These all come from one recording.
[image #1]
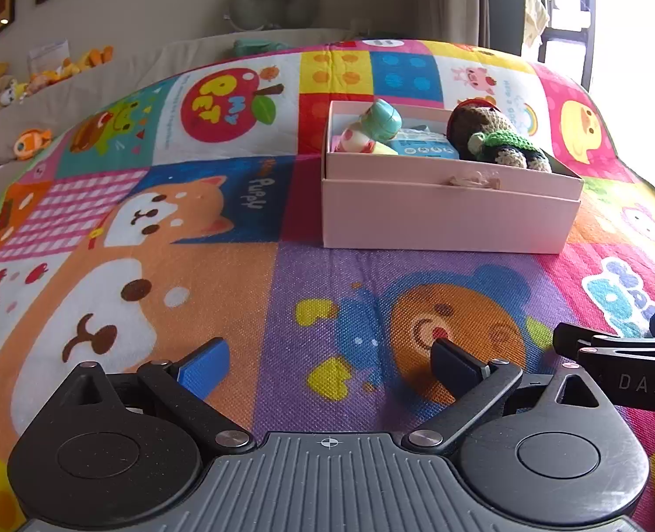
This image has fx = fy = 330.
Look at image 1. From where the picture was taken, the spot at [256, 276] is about 201 mm away.
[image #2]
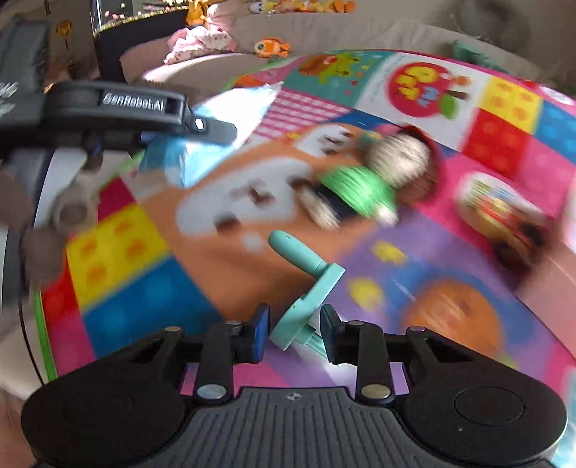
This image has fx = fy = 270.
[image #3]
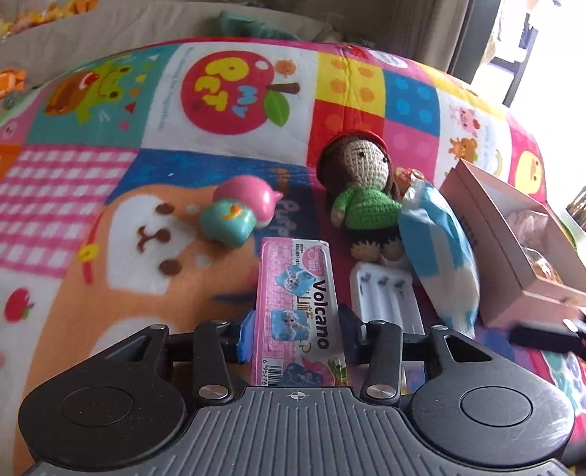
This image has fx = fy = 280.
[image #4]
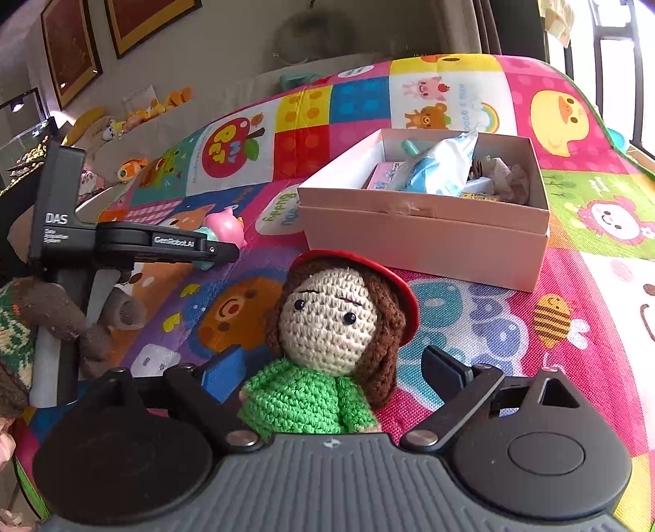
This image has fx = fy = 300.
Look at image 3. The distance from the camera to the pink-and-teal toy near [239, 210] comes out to 195 mm.
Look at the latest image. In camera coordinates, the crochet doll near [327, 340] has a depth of 126 mm.
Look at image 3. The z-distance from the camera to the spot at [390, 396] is 59 mm.
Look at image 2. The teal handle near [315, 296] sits 135 mm from the camera.
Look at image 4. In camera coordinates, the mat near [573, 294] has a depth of 178 mm.
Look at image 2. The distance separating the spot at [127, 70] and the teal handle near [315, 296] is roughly 2170 mm.
